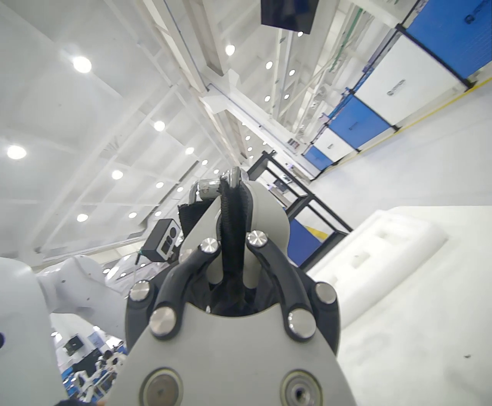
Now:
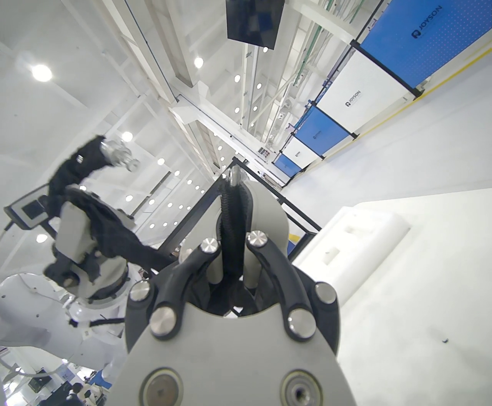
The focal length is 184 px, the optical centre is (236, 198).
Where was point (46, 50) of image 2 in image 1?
[87, 42]
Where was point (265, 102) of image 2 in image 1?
[298, 89]
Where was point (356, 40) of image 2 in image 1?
[401, 24]
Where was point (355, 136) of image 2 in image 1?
[396, 128]
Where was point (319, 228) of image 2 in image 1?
[350, 229]
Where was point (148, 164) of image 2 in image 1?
[178, 153]
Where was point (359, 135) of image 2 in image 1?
[402, 128]
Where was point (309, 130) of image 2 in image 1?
[344, 121]
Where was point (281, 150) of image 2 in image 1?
[312, 142]
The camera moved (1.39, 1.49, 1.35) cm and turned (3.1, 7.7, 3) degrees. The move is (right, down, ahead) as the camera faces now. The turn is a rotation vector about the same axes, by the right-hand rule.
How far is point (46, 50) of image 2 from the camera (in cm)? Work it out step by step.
Same point in image 1: (87, 42)
Lens distortion: too large to triangulate
Depth by eye ≈ 226.4 cm
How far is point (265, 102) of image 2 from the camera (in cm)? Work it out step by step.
Same point in image 1: (298, 89)
Lens distortion: too large to triangulate
Depth by eye ≈ 631.9 cm
